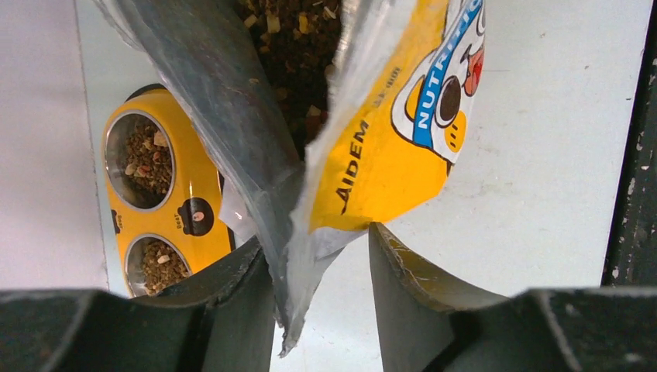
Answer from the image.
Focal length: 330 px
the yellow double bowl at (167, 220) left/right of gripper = left
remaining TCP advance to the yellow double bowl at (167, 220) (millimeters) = 166
